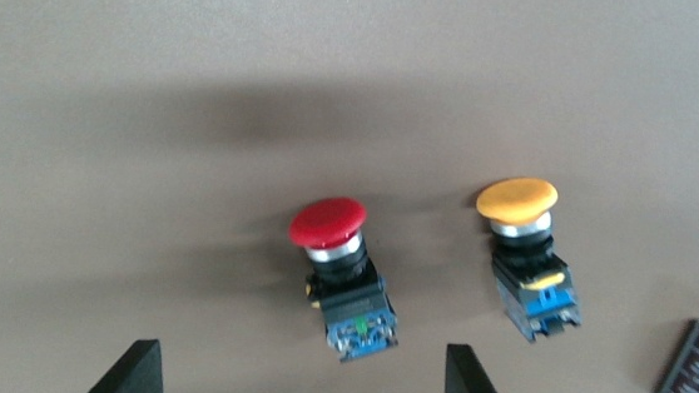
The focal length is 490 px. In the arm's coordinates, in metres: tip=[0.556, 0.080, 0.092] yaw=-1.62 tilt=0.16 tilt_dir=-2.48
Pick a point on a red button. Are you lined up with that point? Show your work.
Red button: at (340, 269)
Where the gripper would land: (298, 249)
Gap right in the image ≈ 0.019 m
Gap up in the image ≈ -0.002 m
Image right, in the arm's axes = (cos(yaw), sin(yaw)) = (cos(-1.62), sin(-1.62)) = (-0.049, -0.999)
Image up, in the arm's axes = (-sin(yaw), cos(yaw)) = (0.999, -0.049)
Move = gap right × image right + gap up × image up = 0.019 × (-0.049, -0.999) + (-0.002) × (0.999, -0.049) = (-0.003, -0.019) m
New position = tip + move = (0.556, 0.080) + (-0.003, -0.019) = (0.553, 0.061) m
Length of the move = √((-0.003)² + (-0.019)²) = 0.019 m
Lined up (within 0.02 m)? 0.019 < 0.02, so yes
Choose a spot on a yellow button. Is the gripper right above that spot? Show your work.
Yellow button: at (525, 257)
Where the gripper would land: (298, 249)
Gap right in the image ≈ 0.114 m
Gap up in the image ≈ 0.000 m
Image right, in the arm's axes = (cos(yaw), sin(yaw)) = (cos(-1.62), sin(-1.62)) = (-0.049, -0.999)
Image up, in the arm's axes = (-sin(yaw), cos(yaw)) = (0.999, -0.049)
Move = gap right × image right + gap up × image up = 0.114 × (-0.049, -0.999) + 0.000 × (0.999, -0.049) = (-0.006, -0.114) m
New position = tip + move = (0.556, 0.080) + (-0.006, -0.114) = (0.550, -0.034) m
Length of the move = √((-0.006)² + (-0.114)²) = 0.114 m
Lined up (within 0.02 m)? 0.114 ≥ 0.02, so no
